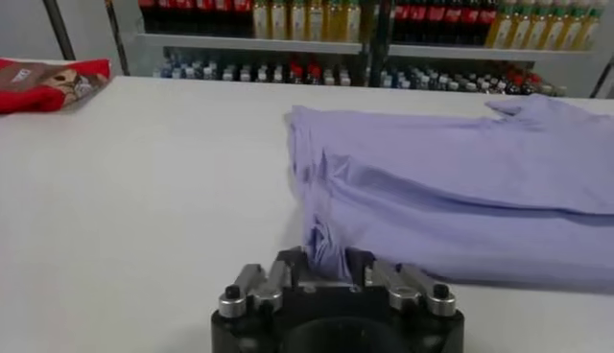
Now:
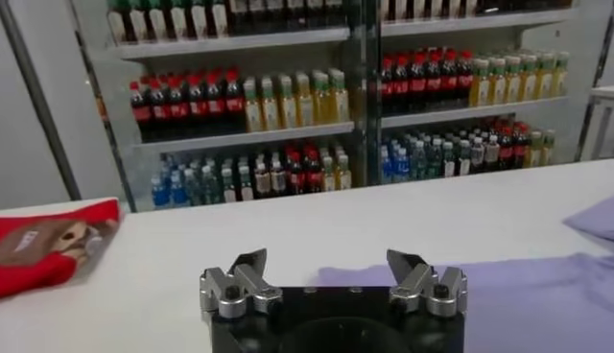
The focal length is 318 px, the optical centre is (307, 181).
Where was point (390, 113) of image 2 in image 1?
[401, 41]
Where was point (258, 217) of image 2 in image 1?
[238, 94]
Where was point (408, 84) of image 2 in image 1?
[425, 11]
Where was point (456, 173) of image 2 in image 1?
hidden
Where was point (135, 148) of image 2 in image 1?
[138, 37]
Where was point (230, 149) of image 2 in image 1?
[234, 55]
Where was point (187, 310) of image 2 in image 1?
[157, 144]
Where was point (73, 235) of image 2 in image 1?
[64, 78]
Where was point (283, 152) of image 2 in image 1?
[287, 67]
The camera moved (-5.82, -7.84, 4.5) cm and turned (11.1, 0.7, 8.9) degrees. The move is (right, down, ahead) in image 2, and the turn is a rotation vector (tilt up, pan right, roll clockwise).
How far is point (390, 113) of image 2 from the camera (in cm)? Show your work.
Match in image 1: (401, 41)
Lens distortion: small
Without the rotation = (401, 41) rotated by (-11.1, -0.7, -8.9) degrees = (374, 98)
Disparity in x = 374 - 390 = -16 px
Pixels from centre = 374 - 307 = 67 px
Depth = (focal length × move right - pixels from centre × move ahead) / disparity = (318 × (-5.82) - 67 × 4.5) / (-16) = (-1850.76 - 301.5) / (-16) = -2152.26 / (-16) = 134.5 cm
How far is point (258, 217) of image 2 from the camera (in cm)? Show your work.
Match in image 1: (238, 94)
Lens distortion: small
Without the rotation = (238, 94) rotated by (-11.1, -0.7, -8.9) degrees = (228, 169)
Disparity in y = 169 - 217 = -48 px
Pixels from centre = 169 - 181 = -12 px
Depth = (focal length × move down - pixels from centre × move ahead) / disparity = (318 × (-7.84) - (-12) × 4.5) / (-48) = (-2493.12 - (-54)) / (-48) = -2439.12 / (-48) = 50.8 cm
